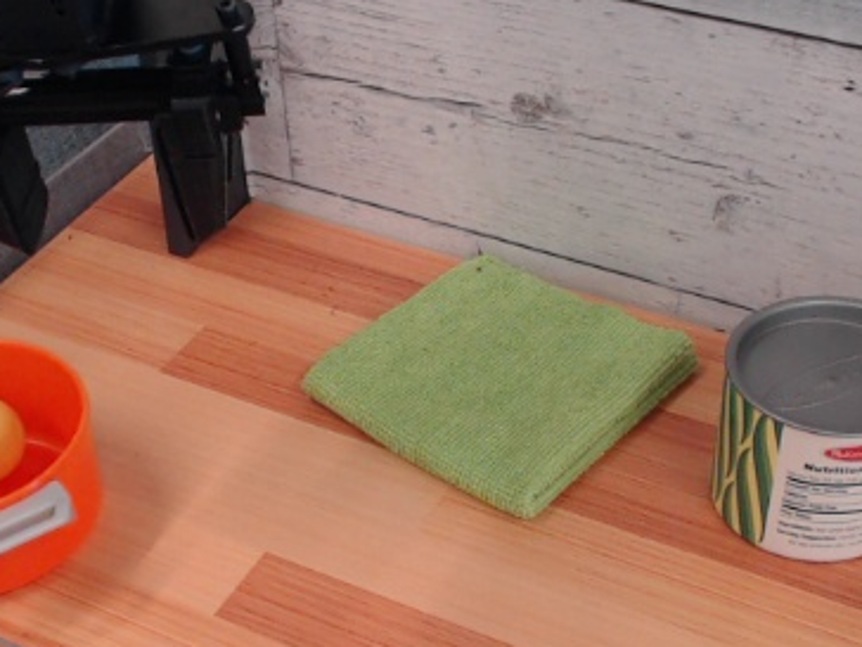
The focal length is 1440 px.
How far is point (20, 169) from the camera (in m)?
0.412
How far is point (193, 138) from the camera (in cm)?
37.9
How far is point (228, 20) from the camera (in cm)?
36.2
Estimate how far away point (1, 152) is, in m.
0.402
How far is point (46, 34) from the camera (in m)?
0.356
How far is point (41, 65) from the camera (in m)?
0.361
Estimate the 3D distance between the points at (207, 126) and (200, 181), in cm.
2.0
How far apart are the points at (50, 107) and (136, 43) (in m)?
0.037
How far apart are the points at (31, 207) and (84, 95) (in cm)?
5.2
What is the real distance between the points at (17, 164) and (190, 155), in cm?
6.1
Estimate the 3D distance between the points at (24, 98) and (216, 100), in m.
0.054
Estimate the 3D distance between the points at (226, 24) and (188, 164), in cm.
4.1
